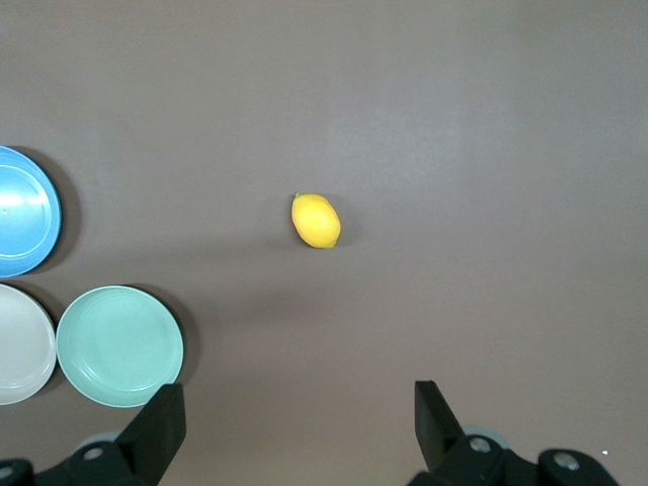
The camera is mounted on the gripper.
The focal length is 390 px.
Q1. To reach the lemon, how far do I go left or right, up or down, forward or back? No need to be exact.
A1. Expressed in the hand's own frame, the displacement to the lemon is 0 mm right, 49 mm up and 388 mm forward.

